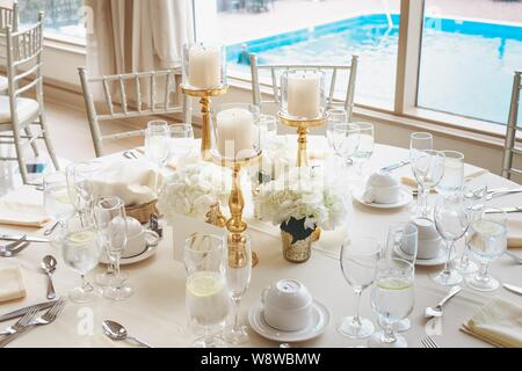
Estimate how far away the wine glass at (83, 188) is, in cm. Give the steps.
Opposite edges: (82, 161), (82, 211)
Physical size ≈ 11.7 cm
Size in pixels = 211 - 161 = 50 px
Focal length ≈ 650 px
Distance = focal length · physical size / size in pixels = 650 · 11.7 / 50 = 152.1 cm
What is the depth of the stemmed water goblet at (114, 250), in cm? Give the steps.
Opposite edges: (108, 196), (115, 300)
Physical size ≈ 21.3 cm
Size in pixels = √((115 - 108)² + (300 - 196)²) = 104 px
Distance = focal length · physical size / size in pixels = 650 · 21.3 / 104 = 133.1 cm
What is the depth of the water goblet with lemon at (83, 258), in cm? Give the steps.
Opposite edges: (78, 214), (78, 302)
Physical size ≈ 17.3 cm
Size in pixels = 302 - 214 = 88 px
Distance = focal length · physical size / size in pixels = 650 · 17.3 / 88 = 127.8 cm
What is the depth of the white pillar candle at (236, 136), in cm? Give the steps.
Opposite edges: (235, 107), (235, 158)
Physical size ≈ 10.4 cm
Size in pixels = 158 - 107 = 51 px
Distance = focal length · physical size / size in pixels = 650 · 10.4 / 51 = 132.5 cm
